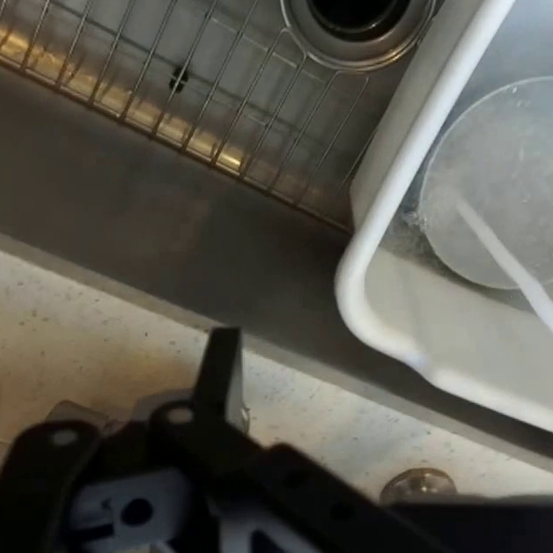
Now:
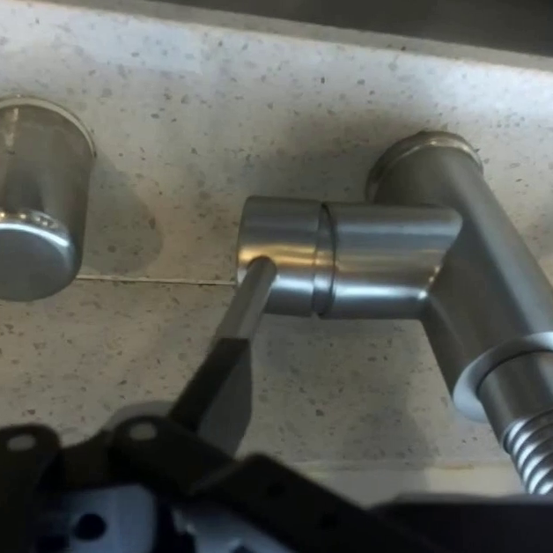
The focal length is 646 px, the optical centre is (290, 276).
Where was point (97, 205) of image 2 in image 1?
out of view
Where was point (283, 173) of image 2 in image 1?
[104, 386]
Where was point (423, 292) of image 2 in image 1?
hidden
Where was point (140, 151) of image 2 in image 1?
[3, 342]
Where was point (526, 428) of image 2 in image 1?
out of view
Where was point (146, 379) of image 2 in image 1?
out of view
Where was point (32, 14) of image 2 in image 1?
out of view
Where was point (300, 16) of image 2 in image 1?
[147, 287]
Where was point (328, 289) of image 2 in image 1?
hidden
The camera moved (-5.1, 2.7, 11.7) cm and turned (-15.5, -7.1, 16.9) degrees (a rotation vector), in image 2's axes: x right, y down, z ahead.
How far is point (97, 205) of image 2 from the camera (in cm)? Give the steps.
Same point in image 1: out of view, so can't triangulate
Depth: about 27.9 cm
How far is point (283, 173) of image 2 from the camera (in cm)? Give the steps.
Same point in image 1: (104, 386)
Lens distortion: small
With the camera's turn undone = (104, 386) rotated by (15.5, 7.1, -16.9) degrees = (203, 247)
Disparity in x = 203 - 283 = -80 px
Pixels from centre = 203 - 290 = -87 px
Depth = (focal length * move right - pixels from centre * move ahead) / disparity = (646 * (-5.1) - (-87) * 11.7) / (-80) = (-3294.6 - (-1017.9)) / (-80) = -2276.7 / (-80) = 28.5 cm
